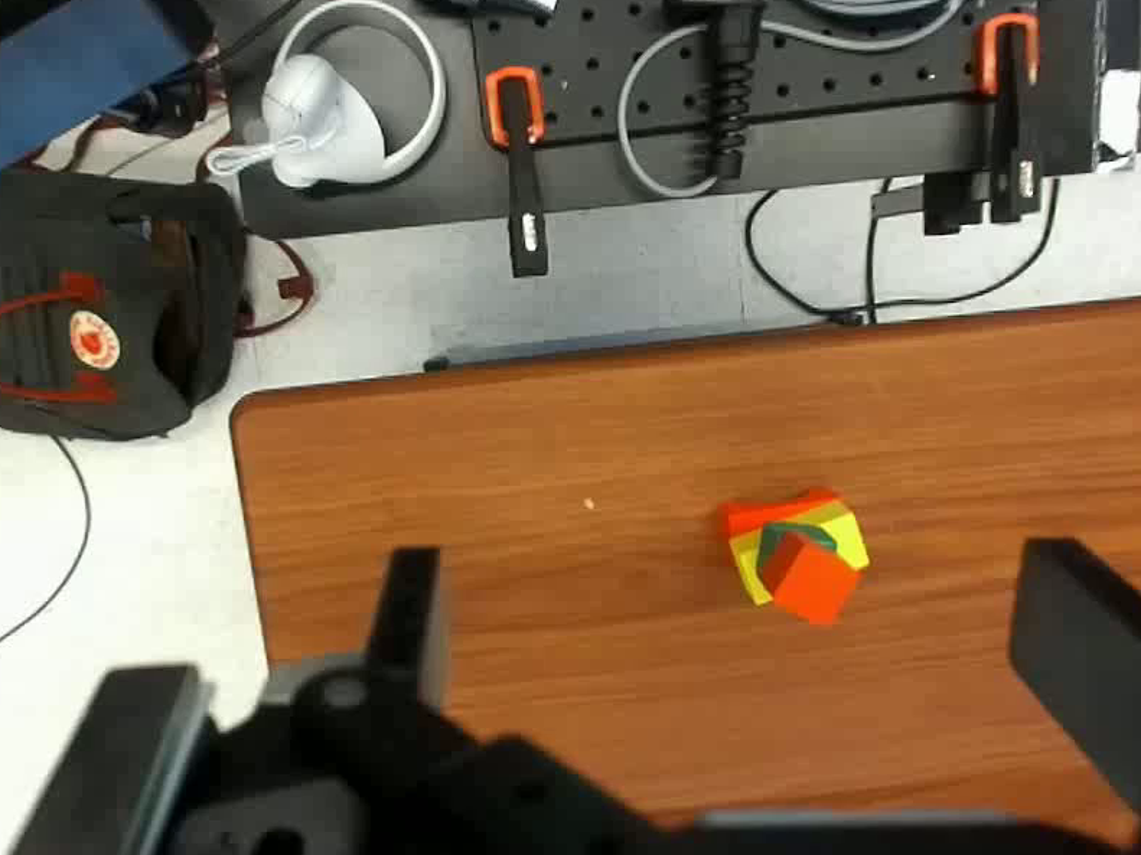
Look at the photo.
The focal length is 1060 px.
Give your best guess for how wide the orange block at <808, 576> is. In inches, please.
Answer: 1.7 inches
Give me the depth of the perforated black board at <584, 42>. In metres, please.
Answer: 0.572 metres
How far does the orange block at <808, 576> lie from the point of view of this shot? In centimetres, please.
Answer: 51.7 centimetres
